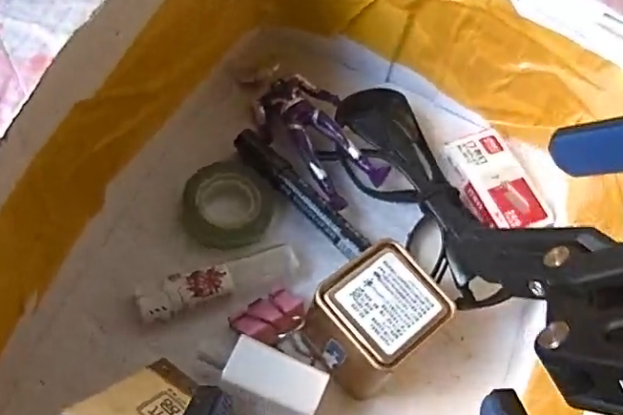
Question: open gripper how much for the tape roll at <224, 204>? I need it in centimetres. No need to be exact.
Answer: 5 centimeters

